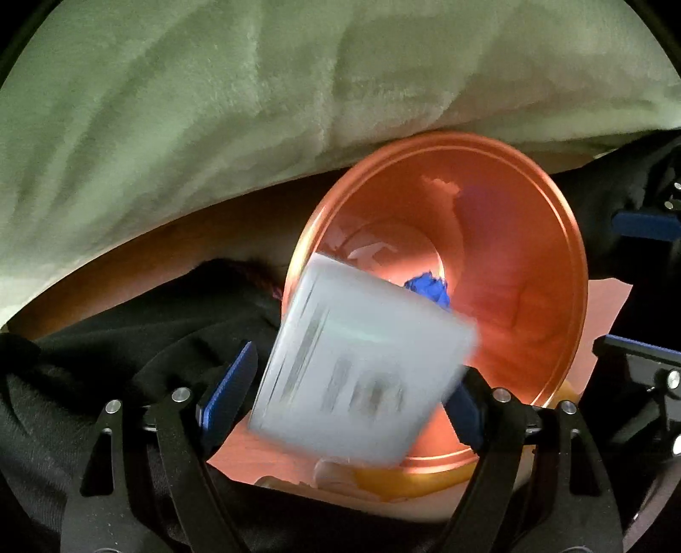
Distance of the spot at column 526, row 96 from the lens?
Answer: The spot at column 526, row 96 sits about 2.8 in away.
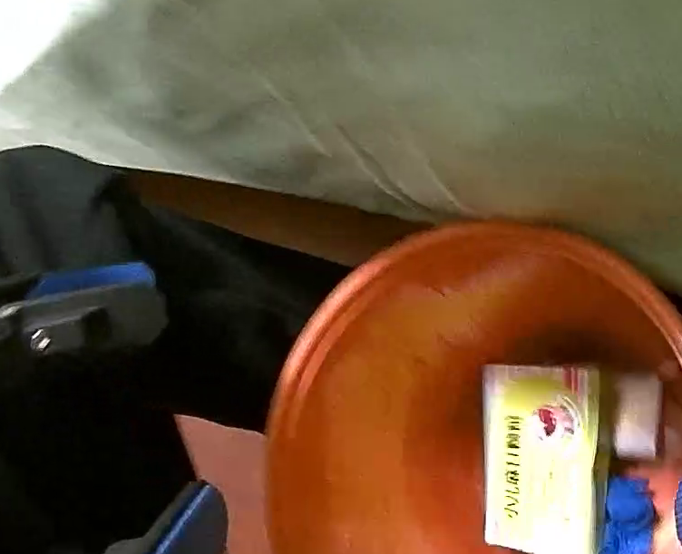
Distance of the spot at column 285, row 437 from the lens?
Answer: The spot at column 285, row 437 sits about 9.9 in away.
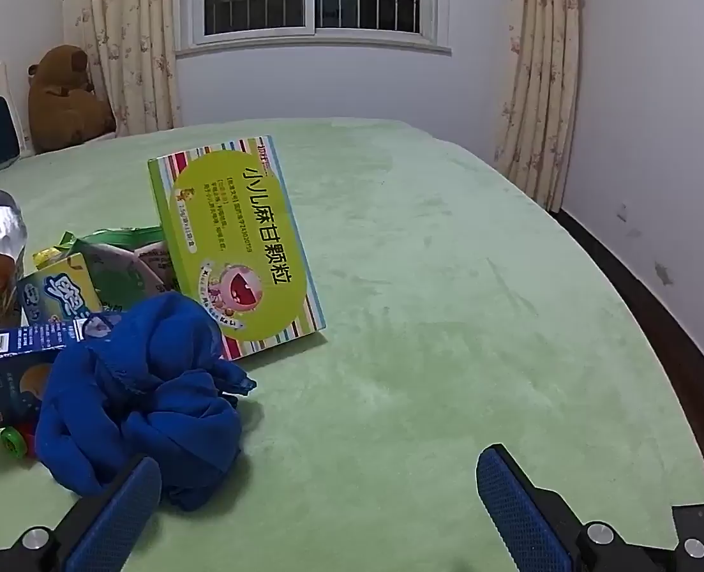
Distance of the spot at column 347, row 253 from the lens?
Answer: The spot at column 347, row 253 sits about 15.5 in away.
